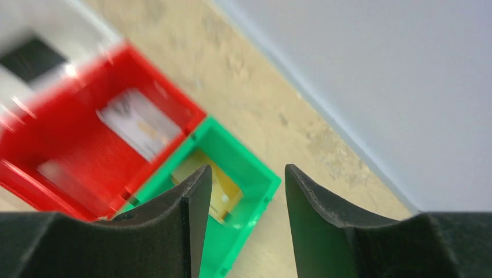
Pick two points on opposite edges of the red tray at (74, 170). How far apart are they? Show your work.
Actual span ≈ 18.1 cm
Opposite edges: (26, 201), (151, 65)
Span in the image = √((151 − 26)² + (201 − 65)²) = 185 px
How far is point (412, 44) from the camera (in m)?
0.328
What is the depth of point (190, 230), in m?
0.097
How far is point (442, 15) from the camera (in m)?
0.287
